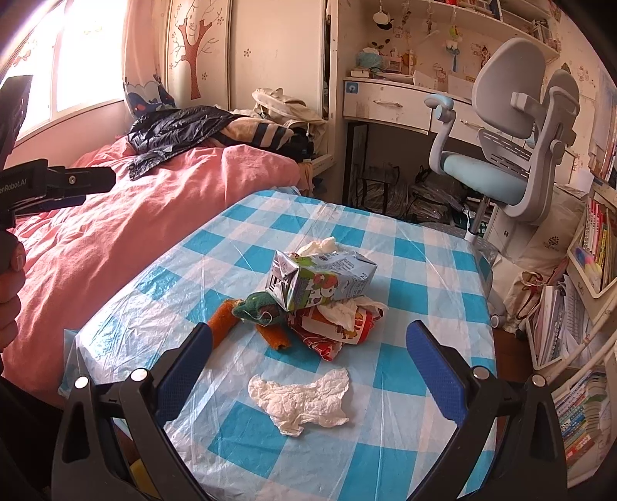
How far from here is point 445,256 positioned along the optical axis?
0.361m

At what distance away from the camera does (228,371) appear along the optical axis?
0.202m

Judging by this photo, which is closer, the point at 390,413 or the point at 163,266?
the point at 390,413

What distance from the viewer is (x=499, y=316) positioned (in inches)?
28.00

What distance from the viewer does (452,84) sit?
924 millimetres

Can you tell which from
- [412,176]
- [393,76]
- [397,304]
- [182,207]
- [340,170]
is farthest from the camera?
[412,176]

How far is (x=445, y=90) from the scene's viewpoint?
0.959 m

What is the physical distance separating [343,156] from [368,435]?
1.237 metres

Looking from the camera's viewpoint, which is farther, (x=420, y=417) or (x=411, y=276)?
(x=411, y=276)

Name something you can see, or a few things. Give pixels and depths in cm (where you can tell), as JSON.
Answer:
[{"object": "green wrapper", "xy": [258, 306], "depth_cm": 21.6}, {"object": "blue checked tablecloth", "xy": [405, 247], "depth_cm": 38.1}, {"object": "crushed drink carton", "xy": [324, 276], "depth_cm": 21.2}, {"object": "grey-blue desk chair", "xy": [513, 147]}, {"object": "red snack wrapper", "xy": [332, 332], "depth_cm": 23.4}]

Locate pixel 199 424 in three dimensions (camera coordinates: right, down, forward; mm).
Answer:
(-94, 143, 152)

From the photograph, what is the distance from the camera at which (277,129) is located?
2.276 feet

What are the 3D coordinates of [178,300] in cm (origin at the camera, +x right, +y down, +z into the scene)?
(-16.8, 5.4, 27.0)

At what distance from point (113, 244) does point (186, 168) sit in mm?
342

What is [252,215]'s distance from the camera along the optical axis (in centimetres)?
45.3

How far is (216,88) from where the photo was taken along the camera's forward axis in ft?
3.470

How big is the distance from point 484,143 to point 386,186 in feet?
2.707

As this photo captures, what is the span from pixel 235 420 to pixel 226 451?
3.1 cm
